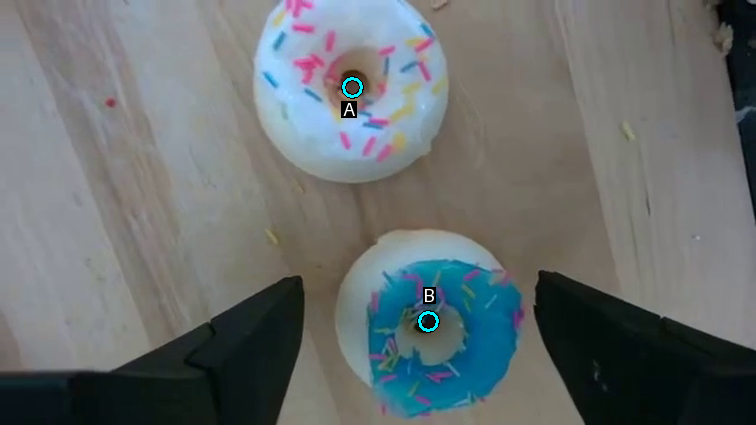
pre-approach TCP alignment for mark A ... 1.7 cm left / 5.3 cm up.
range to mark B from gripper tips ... 1.1 cm.
